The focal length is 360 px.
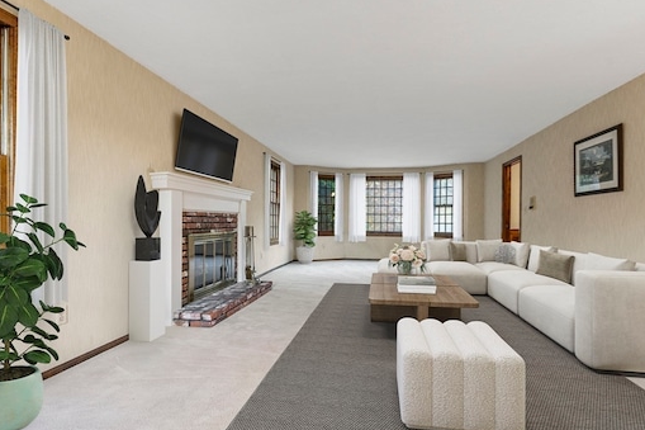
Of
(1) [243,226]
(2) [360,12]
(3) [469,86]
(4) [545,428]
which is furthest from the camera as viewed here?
(1) [243,226]

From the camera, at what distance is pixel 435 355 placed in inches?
71.7

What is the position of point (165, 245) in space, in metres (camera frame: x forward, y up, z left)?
(3.86, -0.32, 1.65)

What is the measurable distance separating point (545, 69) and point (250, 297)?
425 centimetres

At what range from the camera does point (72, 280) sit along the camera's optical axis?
9.28 ft

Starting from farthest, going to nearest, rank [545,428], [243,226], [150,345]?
[243,226], [150,345], [545,428]

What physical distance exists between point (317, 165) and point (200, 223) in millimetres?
5377

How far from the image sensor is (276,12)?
2592 mm

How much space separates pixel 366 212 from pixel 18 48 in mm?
8471

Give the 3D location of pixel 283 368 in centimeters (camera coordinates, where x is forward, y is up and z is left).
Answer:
(269, -115, 29)

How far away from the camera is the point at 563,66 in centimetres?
343

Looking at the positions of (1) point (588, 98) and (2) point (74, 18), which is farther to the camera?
(1) point (588, 98)

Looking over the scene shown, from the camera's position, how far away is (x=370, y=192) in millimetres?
10194

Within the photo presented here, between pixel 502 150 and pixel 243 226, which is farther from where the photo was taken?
pixel 502 150

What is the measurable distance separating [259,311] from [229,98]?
2.63 metres

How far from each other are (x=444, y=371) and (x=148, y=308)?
272cm

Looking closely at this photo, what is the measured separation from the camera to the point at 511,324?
12.3 feet

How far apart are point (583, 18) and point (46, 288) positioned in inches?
165

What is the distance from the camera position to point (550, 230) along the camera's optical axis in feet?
17.8

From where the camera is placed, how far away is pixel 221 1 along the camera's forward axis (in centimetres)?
249

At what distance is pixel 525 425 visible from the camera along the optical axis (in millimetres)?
1805

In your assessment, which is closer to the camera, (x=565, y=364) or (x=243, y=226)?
(x=565, y=364)

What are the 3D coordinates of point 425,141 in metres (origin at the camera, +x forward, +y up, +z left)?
(6.60, 1.34, -1.88)
